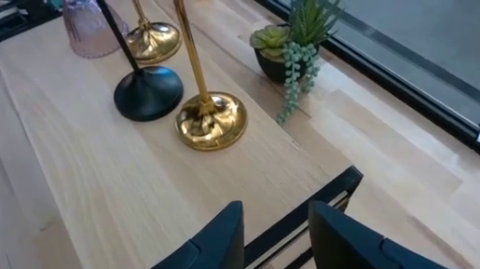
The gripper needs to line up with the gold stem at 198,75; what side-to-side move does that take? 5.4 cm to the left
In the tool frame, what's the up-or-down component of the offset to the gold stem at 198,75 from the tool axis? 3.8 cm up
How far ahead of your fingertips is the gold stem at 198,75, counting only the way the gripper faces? about 14.7 cm
